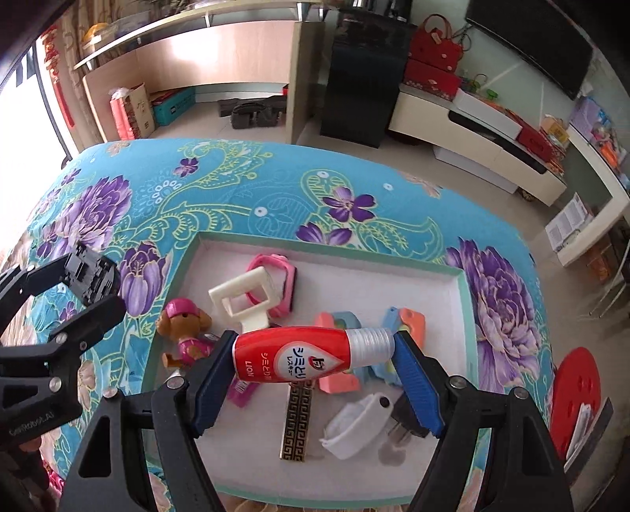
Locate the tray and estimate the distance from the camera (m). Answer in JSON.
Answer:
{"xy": [367, 276], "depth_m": 0.246}

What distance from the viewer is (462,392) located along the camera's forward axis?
6.1cm

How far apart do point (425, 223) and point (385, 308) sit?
0.135 metres

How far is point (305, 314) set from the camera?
22.2 centimetres

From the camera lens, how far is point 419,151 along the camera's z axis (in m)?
1.179

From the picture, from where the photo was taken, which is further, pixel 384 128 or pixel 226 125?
pixel 226 125

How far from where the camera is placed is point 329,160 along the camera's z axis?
1.084 ft

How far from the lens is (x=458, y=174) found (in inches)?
44.69

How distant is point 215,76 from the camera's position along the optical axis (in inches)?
38.77

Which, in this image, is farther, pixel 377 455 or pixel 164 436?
pixel 377 455

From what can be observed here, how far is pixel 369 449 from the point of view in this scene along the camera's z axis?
0.164m

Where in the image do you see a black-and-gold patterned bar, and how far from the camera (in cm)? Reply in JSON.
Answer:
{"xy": [297, 423], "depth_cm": 16.1}

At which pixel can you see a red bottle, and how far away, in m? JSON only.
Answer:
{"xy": [293, 355], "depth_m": 0.097}

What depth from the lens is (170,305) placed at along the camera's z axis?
177 mm

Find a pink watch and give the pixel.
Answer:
(278, 286)

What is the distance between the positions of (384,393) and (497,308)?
0.187 metres

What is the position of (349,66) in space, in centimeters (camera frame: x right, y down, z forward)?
(15.6, -89.5, 77.0)

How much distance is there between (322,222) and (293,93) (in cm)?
74.9

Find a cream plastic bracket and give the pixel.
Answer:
[246,301]

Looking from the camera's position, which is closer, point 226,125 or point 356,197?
point 356,197

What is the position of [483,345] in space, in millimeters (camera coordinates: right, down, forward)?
(192, 85, 215)

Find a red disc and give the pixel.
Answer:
(575,394)

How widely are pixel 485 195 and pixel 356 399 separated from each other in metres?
1.427
